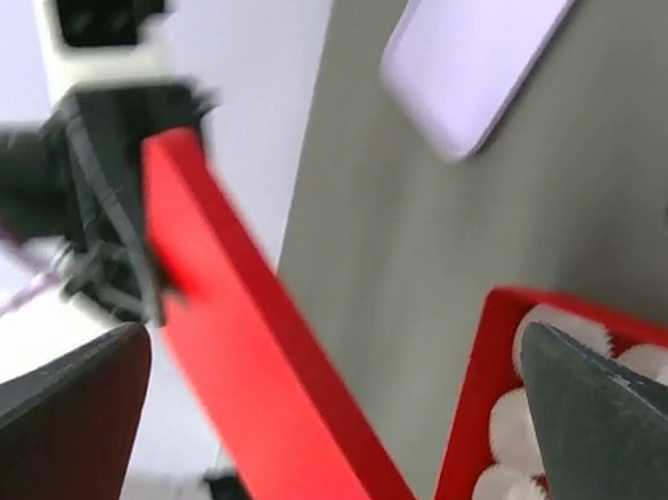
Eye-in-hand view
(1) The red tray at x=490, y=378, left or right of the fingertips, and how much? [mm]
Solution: Close to 108 mm to the right.
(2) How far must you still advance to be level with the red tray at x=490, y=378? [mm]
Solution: Approximately 145 mm.
